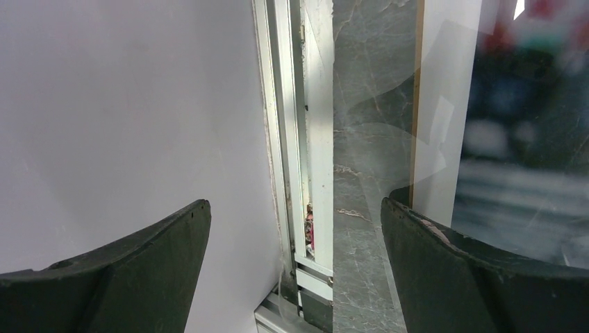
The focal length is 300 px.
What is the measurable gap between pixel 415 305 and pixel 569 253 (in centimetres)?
5.9

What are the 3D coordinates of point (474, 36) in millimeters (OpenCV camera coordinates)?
(57, -43, 96)

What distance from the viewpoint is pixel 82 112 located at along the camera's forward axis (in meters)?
0.132

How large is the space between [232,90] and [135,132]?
0.070 meters

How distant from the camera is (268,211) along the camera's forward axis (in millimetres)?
270

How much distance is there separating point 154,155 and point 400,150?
5.09 inches

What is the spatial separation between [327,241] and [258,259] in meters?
0.095

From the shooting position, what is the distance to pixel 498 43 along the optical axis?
0.092 metres

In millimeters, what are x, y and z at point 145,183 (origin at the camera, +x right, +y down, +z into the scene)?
(-85, 9, 166)

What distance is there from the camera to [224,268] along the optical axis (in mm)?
244

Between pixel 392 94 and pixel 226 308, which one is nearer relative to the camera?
pixel 392 94

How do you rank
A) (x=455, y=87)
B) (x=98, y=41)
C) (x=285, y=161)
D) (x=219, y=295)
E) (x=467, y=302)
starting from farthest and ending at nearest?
(x=219, y=295)
(x=285, y=161)
(x=98, y=41)
(x=455, y=87)
(x=467, y=302)

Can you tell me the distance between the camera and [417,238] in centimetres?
10.5

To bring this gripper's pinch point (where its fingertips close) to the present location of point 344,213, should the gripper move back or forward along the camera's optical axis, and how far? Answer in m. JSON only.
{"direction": "forward", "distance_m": 0.020}

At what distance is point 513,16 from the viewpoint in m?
0.088

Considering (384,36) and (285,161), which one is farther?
(285,161)

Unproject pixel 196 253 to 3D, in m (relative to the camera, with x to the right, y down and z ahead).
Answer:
(-0.043, 0.036, 0.126)

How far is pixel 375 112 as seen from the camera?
13.2cm

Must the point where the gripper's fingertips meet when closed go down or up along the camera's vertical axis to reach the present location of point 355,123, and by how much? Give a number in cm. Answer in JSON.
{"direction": "up", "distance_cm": 3.9}

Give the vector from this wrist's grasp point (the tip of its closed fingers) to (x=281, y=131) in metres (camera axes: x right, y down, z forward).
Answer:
(-0.011, -0.044, 0.066)

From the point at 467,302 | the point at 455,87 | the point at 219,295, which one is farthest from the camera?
the point at 219,295

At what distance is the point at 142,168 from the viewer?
6.38 inches

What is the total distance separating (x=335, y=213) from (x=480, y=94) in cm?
9.7

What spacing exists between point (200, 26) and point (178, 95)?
0.041 meters

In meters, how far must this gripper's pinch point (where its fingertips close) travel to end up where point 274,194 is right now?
0.119

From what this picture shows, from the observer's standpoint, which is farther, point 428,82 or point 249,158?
point 249,158

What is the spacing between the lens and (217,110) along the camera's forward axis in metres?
0.194
